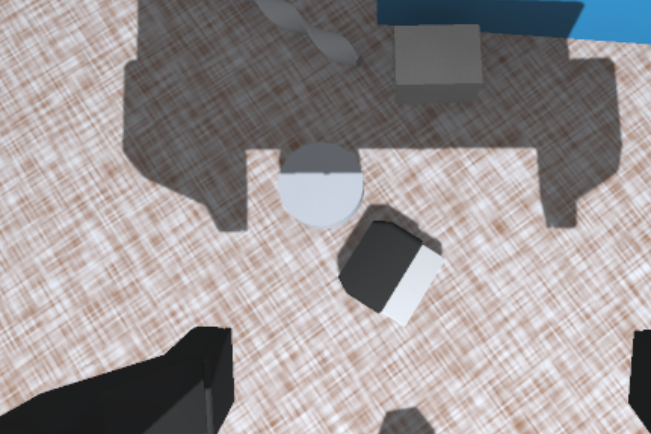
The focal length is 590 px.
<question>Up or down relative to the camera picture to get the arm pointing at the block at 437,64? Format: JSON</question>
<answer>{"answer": "up"}</answer>
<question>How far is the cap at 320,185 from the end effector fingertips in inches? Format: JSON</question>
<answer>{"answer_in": 3.3}</answer>
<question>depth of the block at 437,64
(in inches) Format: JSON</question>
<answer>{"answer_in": 8.5}</answer>
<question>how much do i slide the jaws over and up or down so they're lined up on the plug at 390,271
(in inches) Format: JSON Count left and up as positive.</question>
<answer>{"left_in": 0.5, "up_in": 0.3}</answer>
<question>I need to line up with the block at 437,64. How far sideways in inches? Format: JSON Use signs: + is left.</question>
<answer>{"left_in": -0.2}</answer>
